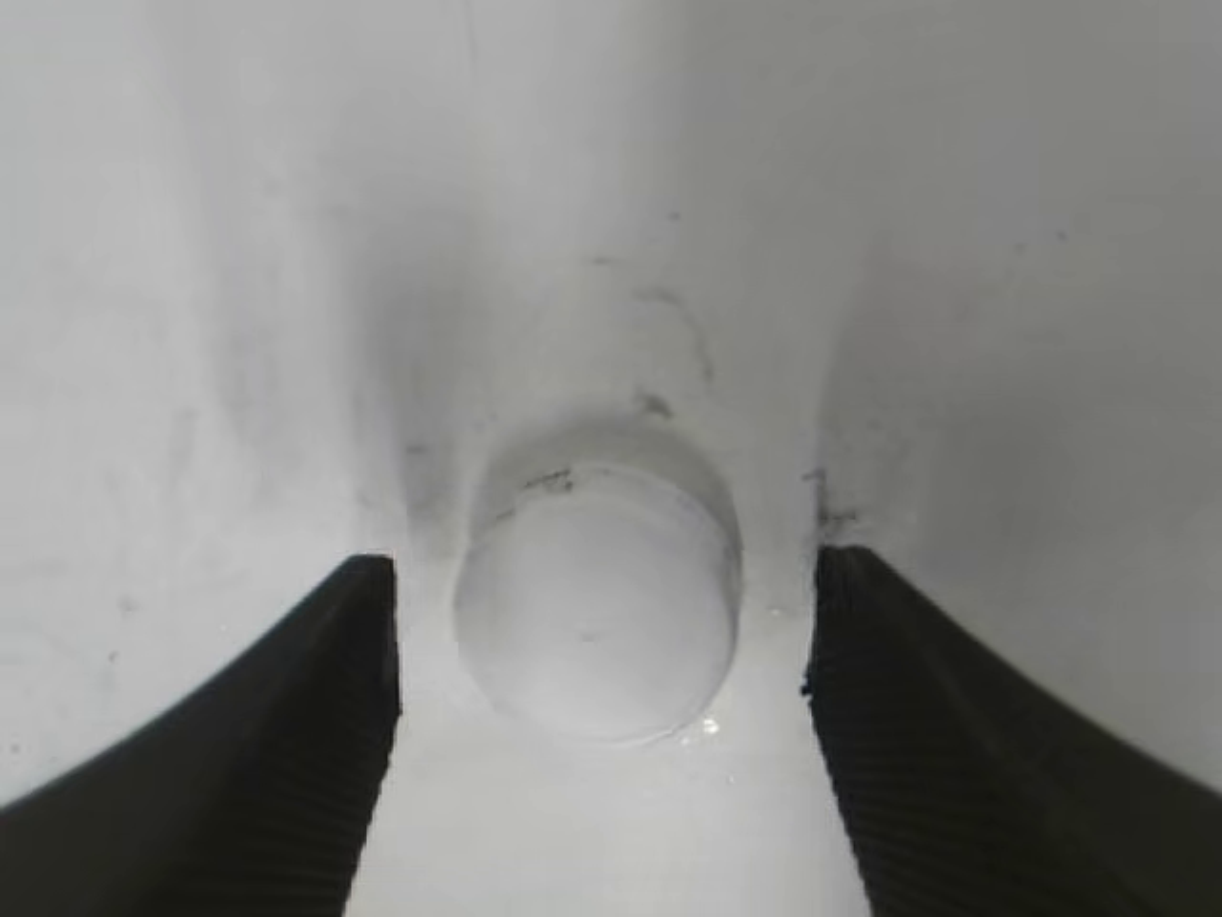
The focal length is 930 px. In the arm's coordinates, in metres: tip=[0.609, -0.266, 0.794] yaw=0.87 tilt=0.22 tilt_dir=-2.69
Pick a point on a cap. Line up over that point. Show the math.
Cap: pixel (596, 608)
Spot straight below the gripper: (611, 604)
Gap right in the image ≈ -0.002 m
Gap up in the image ≈ -0.001 m
Image right, in the arm's axes = (cos(yaw), sin(yaw)) = (cos(0.87), sin(0.87)) = (0.645, 0.764)
Image up, in the arm's axes = (-sin(yaw), cos(yaw)) = (-0.764, 0.645)
Move = gap right · image right + gap up · image up = -0.002 · (0.645, 0.764) + (-0.001) · (-0.764, 0.645) = (-0.001, -0.002) m
Goal = tip + move = (0.609, -0.266) + (-0.001, -0.002) = (0.608, -0.268) m
Length of the move = √((-0.001)² + (-0.002)²) = 0.002 m
Lined up before the move (within 0.02 m)? 0.002 < 0.02, so yes
